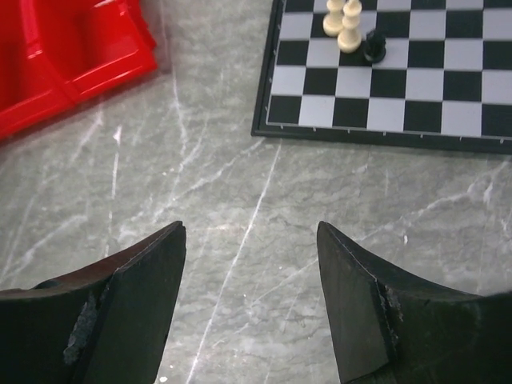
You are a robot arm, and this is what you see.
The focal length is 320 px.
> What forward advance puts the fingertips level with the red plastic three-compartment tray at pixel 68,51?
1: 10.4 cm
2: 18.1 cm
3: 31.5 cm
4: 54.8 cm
3
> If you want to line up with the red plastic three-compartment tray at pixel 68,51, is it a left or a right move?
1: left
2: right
1
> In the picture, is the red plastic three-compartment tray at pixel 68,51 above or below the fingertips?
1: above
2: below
1
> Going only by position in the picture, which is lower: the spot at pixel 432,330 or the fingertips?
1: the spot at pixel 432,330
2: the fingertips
1
